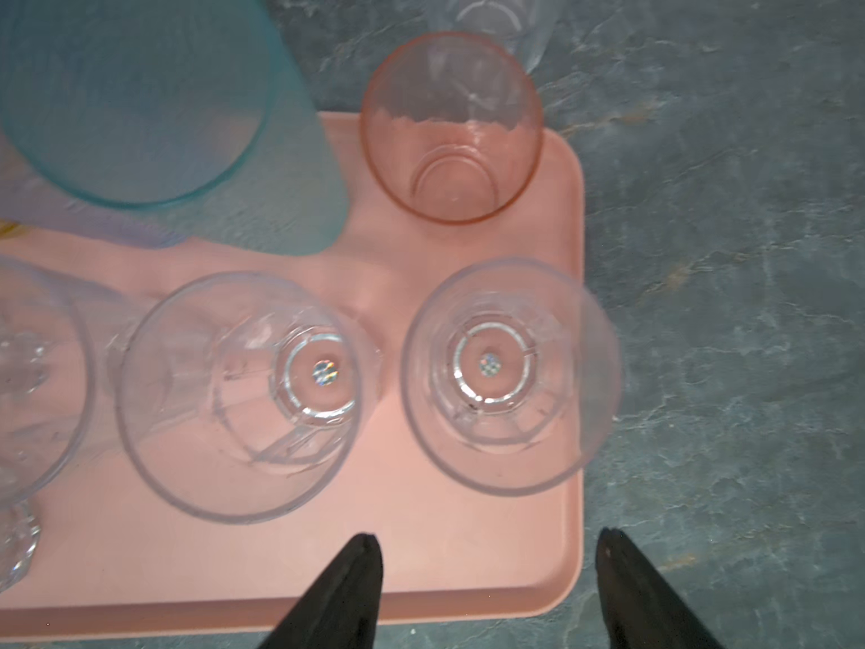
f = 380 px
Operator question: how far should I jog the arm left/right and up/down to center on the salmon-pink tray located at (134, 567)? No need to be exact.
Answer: Left: 198 mm; down: 119 mm
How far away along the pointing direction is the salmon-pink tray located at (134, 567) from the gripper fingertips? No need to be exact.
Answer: Approximately 76 mm
